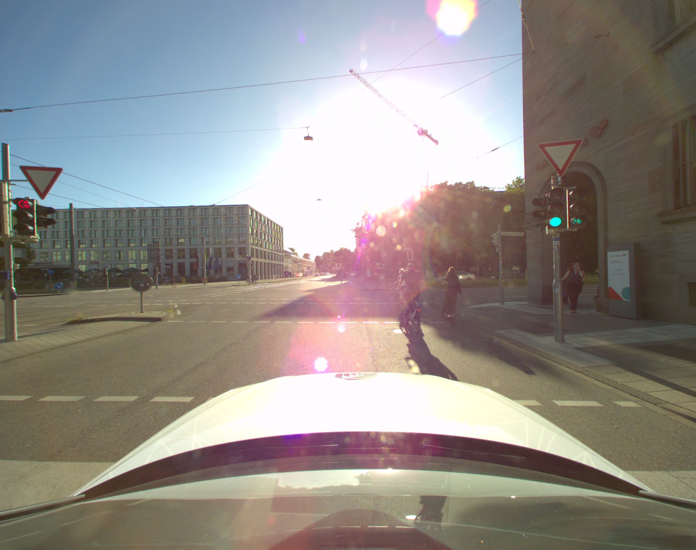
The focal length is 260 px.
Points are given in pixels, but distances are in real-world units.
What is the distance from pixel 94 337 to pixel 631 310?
1336 cm

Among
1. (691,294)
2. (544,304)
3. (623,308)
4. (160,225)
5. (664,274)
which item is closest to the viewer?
(691,294)

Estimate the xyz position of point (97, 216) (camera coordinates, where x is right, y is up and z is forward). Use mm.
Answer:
(-77962, 17191, 79498)

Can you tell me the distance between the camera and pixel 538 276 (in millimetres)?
10602

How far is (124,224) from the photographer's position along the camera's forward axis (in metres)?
79.5

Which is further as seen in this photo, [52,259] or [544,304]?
[52,259]

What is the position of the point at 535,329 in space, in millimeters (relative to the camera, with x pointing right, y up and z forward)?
(4612, -1398, 6580)

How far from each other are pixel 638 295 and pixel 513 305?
407 centimetres

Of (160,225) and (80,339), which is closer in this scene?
(80,339)

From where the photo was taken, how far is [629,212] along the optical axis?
7046 mm

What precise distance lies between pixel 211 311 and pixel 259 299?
15.1 feet

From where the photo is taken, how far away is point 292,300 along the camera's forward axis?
14.2 meters

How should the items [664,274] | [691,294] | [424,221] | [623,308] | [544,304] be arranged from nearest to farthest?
[691,294], [664,274], [623,308], [544,304], [424,221]

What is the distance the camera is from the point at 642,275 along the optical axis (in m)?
6.75

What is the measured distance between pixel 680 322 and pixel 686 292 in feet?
2.24

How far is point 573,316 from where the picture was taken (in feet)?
24.7

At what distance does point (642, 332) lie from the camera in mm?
5527

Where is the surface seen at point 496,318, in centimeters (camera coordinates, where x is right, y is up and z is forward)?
(450, -140, 818)

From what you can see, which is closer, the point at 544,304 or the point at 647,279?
the point at 647,279

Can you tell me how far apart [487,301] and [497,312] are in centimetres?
424

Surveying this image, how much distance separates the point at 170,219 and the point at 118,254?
1924 cm

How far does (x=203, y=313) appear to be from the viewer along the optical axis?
9980 millimetres

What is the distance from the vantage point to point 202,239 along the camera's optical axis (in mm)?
79701
